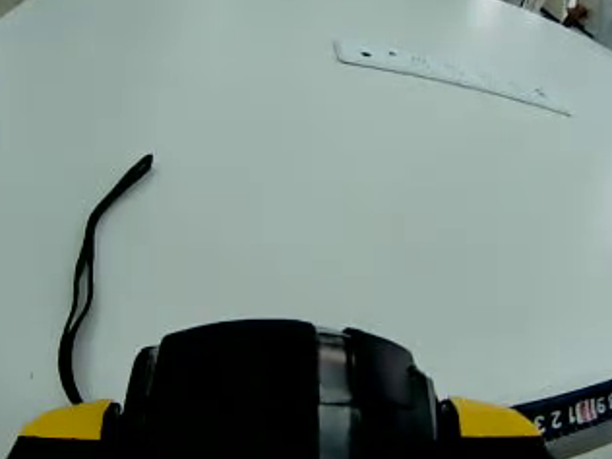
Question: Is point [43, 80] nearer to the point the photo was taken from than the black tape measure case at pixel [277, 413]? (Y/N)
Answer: N

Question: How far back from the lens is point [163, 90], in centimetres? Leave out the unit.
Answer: 28

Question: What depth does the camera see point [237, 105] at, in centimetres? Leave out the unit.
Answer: 28

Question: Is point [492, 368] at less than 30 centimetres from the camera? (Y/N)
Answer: Y

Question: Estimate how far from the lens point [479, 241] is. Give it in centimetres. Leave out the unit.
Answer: 23

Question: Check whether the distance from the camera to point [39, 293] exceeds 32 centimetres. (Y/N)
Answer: N

